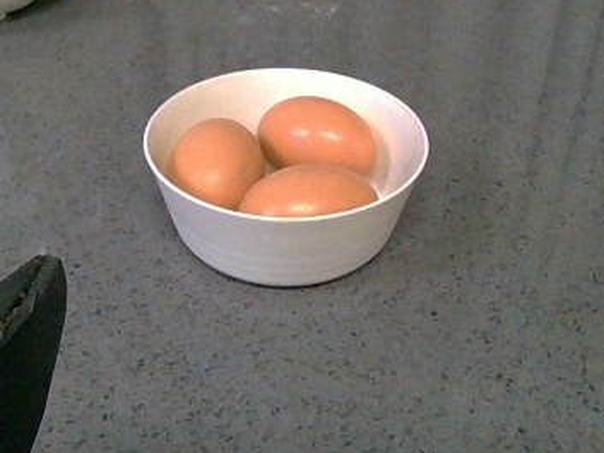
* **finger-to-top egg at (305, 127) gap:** 20.7 cm
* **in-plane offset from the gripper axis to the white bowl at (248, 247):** Left 1.8 cm, then down 9.5 cm
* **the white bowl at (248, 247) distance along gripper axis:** 12.0 cm
